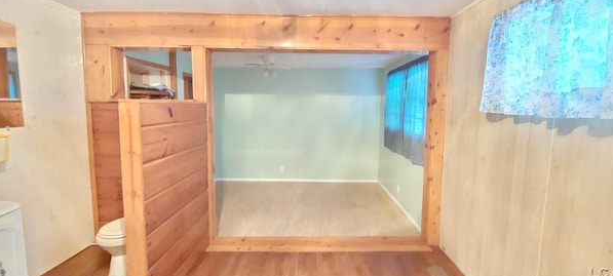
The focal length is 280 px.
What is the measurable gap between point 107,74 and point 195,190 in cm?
138

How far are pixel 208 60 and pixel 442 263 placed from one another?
284 cm

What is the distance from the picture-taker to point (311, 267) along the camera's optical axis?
8.04ft

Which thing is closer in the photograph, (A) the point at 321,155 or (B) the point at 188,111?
(B) the point at 188,111

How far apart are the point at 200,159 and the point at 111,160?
0.89m

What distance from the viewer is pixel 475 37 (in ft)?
7.09

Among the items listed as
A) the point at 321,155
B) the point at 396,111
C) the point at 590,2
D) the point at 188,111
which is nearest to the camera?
the point at 590,2

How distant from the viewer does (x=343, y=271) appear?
2399 mm

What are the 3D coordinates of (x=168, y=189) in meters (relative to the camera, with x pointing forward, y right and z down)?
(2.07, -1.00, 0.37)

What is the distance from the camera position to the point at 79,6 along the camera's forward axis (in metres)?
2.40

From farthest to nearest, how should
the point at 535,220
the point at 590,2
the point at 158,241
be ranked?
the point at 158,241, the point at 535,220, the point at 590,2

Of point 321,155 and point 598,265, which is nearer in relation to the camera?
point 598,265

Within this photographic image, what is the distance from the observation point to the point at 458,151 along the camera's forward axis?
2.44m

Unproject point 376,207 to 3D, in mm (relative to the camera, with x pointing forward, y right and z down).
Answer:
(4148, 1022, 1020)

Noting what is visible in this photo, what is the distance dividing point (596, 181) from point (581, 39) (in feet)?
2.05

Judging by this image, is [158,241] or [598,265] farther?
[158,241]

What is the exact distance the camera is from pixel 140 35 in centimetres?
258

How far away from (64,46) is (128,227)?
5.80 ft

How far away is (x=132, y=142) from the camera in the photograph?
171 centimetres

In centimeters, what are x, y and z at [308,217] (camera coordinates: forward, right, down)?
(370, 3, 103)

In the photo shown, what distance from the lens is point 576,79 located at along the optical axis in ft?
4.08

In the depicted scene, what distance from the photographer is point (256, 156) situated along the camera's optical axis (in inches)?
223

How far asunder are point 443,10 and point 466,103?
0.83 m
